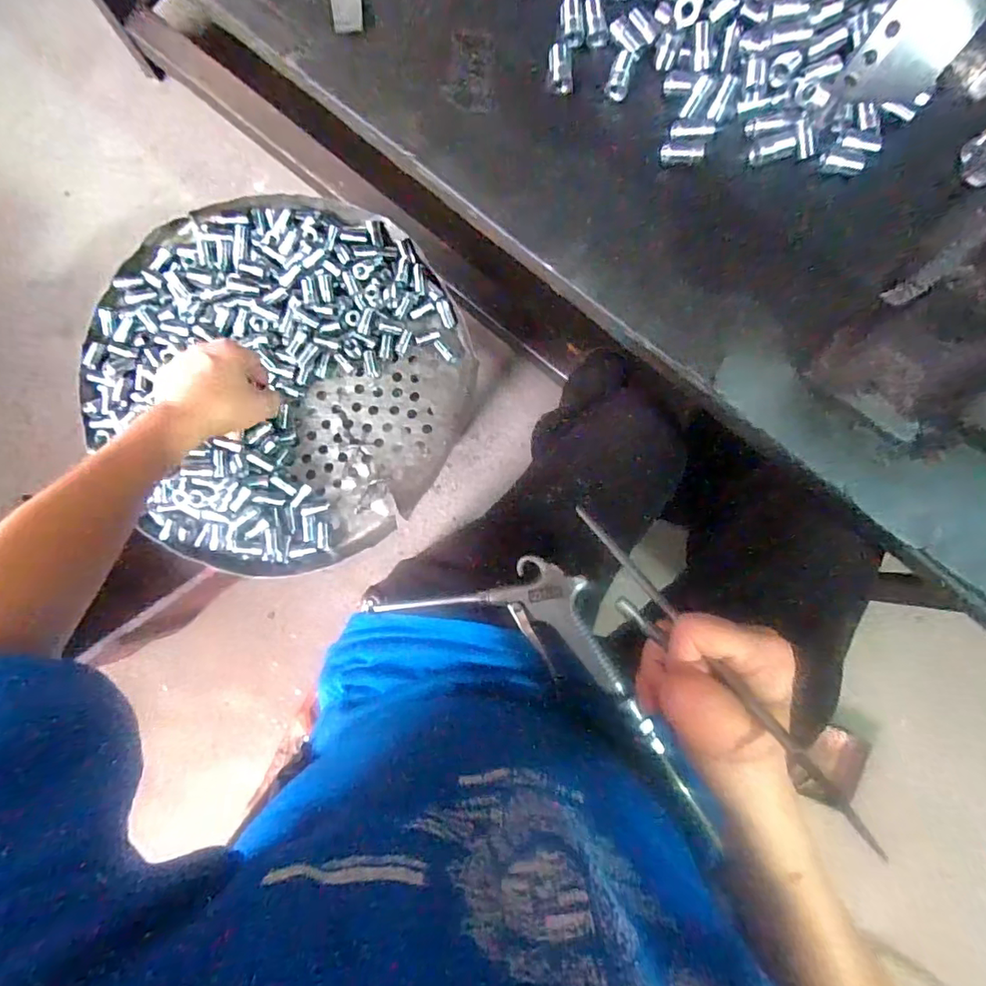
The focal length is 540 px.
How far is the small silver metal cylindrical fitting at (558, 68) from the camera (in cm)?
37.2
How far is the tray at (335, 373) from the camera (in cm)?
55.2
